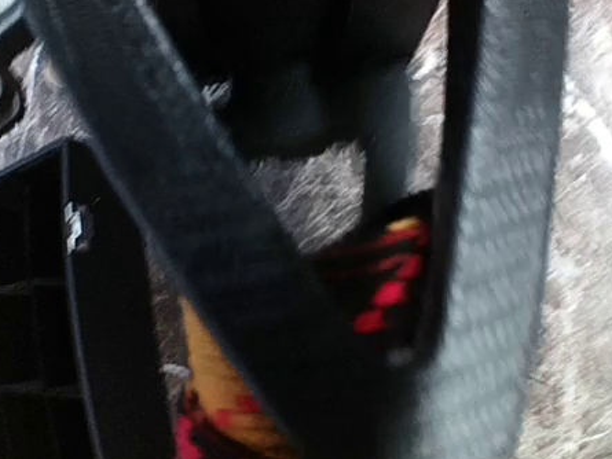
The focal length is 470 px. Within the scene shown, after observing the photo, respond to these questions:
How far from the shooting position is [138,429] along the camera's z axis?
0.292 metres

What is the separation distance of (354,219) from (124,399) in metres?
0.194

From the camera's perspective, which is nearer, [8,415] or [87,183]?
[87,183]

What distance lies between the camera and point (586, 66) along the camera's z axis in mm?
230

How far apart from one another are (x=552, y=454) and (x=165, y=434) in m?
0.258

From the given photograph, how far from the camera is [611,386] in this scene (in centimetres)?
21.3

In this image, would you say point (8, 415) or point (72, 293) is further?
point (8, 415)

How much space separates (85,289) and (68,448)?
5.79 inches

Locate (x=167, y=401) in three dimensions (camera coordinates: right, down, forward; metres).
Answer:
(-0.105, 0.129, 0.329)

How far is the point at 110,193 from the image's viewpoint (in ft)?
1.048

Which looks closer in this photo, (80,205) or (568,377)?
(568,377)

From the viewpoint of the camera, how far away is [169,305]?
1.095ft

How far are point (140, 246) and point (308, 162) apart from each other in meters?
0.144

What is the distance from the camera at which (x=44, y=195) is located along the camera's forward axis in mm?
348

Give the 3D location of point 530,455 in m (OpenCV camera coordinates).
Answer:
(0.125, 0.132, 0.228)

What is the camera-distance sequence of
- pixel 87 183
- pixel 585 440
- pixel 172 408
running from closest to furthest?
pixel 585 440, pixel 87 183, pixel 172 408

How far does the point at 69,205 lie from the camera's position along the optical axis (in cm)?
28.3

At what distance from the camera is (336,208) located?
287mm

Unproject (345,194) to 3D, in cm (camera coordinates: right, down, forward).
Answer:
(2.4, -2.1, 28.6)

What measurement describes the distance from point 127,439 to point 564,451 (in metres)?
0.271

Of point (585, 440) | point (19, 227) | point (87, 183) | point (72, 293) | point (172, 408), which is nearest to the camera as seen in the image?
point (585, 440)

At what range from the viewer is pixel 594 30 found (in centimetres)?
22.8
